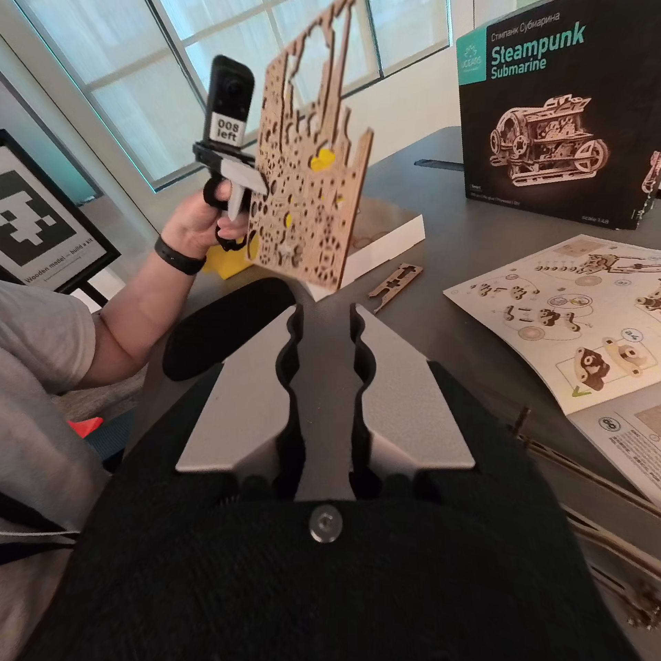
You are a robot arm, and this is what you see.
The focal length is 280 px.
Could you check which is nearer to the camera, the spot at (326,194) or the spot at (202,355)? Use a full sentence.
For the spot at (326,194) versus the spot at (202,355), closer to the camera is the spot at (326,194).
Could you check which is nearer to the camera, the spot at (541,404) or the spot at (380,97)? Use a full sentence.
For the spot at (541,404) versus the spot at (380,97), closer to the camera is the spot at (541,404).
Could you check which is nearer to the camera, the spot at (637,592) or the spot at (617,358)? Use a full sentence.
For the spot at (637,592) versus the spot at (617,358), closer to the camera is the spot at (637,592).
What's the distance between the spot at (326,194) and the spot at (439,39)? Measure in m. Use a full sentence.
The spot at (326,194) and the spot at (439,39) are 3.546 metres apart.
